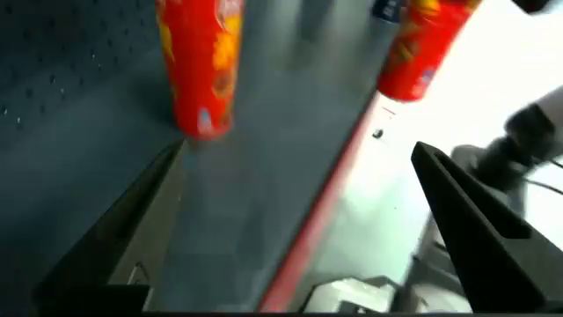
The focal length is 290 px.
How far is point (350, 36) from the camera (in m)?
0.474
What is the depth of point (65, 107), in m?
0.317
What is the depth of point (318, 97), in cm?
38.8
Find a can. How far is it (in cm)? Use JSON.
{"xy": [200, 25], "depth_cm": 19.6}
